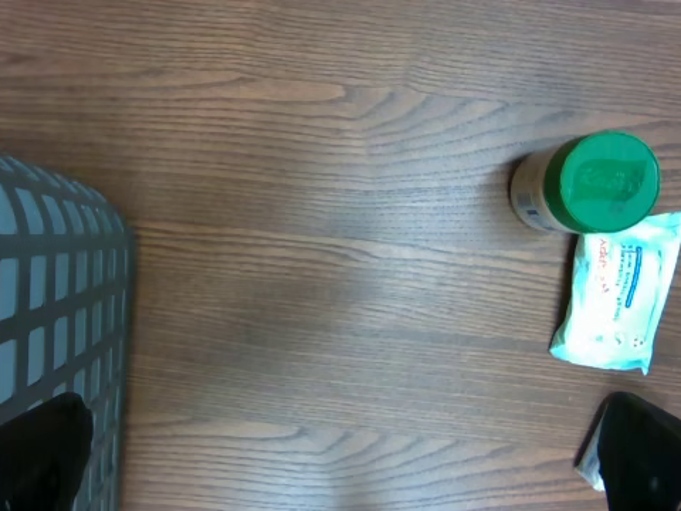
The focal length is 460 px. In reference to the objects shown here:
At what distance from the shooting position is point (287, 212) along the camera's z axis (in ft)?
1.24

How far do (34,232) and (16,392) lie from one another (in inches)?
2.84

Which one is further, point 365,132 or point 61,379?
point 365,132

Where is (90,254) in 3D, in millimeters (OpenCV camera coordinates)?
(-150, 0, 272)

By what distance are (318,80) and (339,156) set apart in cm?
6.4

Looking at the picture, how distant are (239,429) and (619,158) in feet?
1.15

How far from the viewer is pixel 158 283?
1.246 ft

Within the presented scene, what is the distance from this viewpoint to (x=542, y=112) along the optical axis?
1.234 ft

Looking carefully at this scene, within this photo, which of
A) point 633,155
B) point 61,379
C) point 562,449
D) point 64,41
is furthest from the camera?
point 562,449

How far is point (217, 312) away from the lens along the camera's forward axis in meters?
0.38

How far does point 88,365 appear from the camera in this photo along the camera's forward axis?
10.97 inches

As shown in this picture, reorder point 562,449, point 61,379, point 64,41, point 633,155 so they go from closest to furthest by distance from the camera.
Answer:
point 61,379, point 633,155, point 64,41, point 562,449

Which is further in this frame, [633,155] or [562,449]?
[562,449]

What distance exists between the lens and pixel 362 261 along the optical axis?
382 millimetres

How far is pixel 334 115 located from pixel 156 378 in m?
0.26

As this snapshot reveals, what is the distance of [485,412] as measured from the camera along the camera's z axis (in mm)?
392

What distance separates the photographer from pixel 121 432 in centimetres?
37.7

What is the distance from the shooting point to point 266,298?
382 millimetres

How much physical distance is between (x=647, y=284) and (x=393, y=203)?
20.7cm

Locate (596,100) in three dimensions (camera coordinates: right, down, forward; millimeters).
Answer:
(208, -127, 376)

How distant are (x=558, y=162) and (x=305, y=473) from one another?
0.32 meters

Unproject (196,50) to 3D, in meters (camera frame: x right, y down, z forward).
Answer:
(-0.116, -0.165, 0.367)

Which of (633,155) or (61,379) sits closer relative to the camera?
(61,379)
